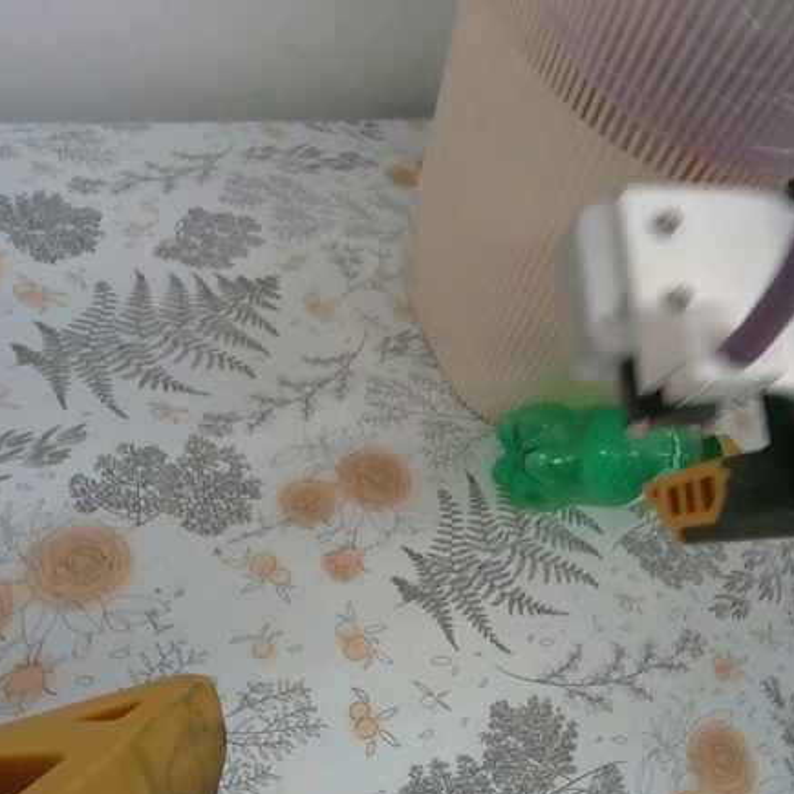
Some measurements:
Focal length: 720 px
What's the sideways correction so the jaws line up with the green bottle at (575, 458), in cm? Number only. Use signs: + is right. +3.5
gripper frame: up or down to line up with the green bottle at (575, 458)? down
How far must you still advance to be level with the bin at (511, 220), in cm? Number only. 30.5
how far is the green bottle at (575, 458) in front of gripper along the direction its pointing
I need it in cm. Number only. 28.6
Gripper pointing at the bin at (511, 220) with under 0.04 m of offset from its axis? Yes
